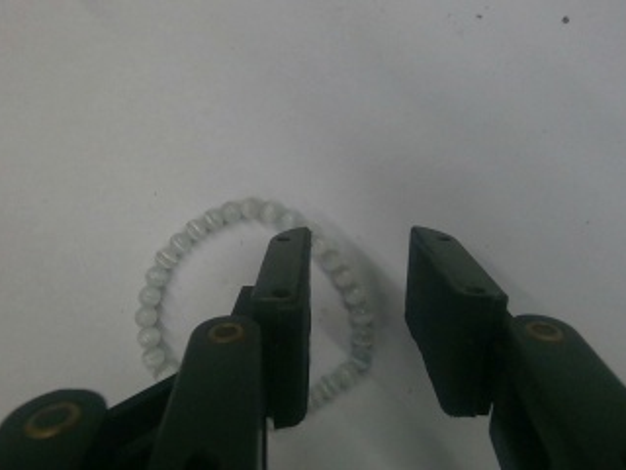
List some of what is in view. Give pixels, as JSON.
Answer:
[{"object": "pale green bead bracelet", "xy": [163, 267]}]

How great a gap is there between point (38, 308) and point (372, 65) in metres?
0.12

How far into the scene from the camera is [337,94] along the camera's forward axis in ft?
0.43

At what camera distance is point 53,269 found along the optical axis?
0.410ft

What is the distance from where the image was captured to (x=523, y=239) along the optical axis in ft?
0.40

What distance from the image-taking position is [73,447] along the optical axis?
0.05 m

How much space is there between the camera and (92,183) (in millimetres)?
128

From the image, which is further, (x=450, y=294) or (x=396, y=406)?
(x=396, y=406)

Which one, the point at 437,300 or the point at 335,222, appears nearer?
the point at 437,300

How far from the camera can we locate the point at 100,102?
132 mm

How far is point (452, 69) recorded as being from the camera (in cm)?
13.1

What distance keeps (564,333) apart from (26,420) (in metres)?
0.08

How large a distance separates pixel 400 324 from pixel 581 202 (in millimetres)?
65

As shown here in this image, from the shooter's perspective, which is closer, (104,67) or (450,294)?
(450,294)

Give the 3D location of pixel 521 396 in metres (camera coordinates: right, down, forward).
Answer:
(0.030, 0.023, 0.061)

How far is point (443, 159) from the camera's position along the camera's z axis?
0.13 metres

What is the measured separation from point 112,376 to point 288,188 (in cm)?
7.4

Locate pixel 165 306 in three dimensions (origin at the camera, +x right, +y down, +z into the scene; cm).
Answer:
(-4.3, 2.1, 12.3)
